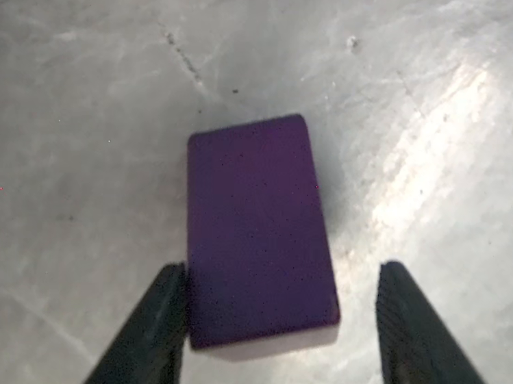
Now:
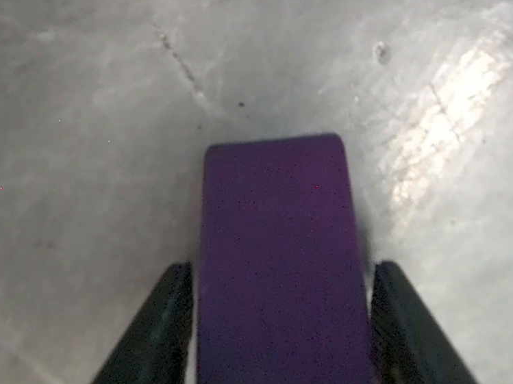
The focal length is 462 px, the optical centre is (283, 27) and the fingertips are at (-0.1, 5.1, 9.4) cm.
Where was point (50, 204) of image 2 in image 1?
[71, 181]
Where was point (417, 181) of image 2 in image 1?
[388, 156]
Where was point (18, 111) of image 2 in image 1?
[44, 100]
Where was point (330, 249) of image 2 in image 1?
[299, 214]
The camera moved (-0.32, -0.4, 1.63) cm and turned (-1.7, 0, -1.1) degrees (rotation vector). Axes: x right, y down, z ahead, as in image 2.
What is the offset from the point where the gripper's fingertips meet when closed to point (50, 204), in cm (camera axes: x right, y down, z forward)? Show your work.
Same point in image 1: (71, 181)
Lens distortion: small
With the camera's turn undone = (71, 181) rotated by (1.7, 0, 1.1) degrees = (70, 162)
Disparity in y = 162 − 204 = -42 px
Pixels from centre = 162 − 27 = 135 px
Depth = (focal length × move down − pixels from centre × move ahead) ÷ disparity = (462 × (-0.4) − 135 × 1.63) ÷ (-42) = (-184.8 − 220.05) ÷ (-42) = -404.85 ÷ (-42) = 9.6 cm
Right of the camera ≈ -4.9 cm
Down from the camera ≈ 3.5 cm
From the fingertips = (right, down, depth) − fingertips = (-4.9, 3.5, 9.6) − (-0.1, 5.1, 9.4) = (-4.8, -1.6, 0.2) cm
If I closed now, would that point be between the fingertips? maybe
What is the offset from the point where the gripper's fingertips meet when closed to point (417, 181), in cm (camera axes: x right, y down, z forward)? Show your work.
Same point in image 1: (388, 156)
Lens distortion: small
With the camera's turn undone = (388, 156) rotated by (1.7, 0, 1.1) degrees = (385, 143)
Disparity in y = 143 − 181 = -38 px
Pixels from centre = 143 − 27 = 116 px
Depth = (focal length × move down − pixels from centre × move ahead) ÷ disparity = (462 × (-0.4) − 116 × 1.63) ÷ (-38) = (-184.8 − 189.08) ÷ (-38) = -373.88 ÷ (-38) = 9.8 cm
Right of the camera ≈ 2.9 cm
Down from the camera ≈ 3.1 cm
From the fingertips = (right, down, depth) − fingertips = (2.9, 3.1, 9.8) − (-0.1, 5.1, 9.4) = (3.0, -2.0, 0.4) cm
If I closed now, would that point be between the fingertips? maybe
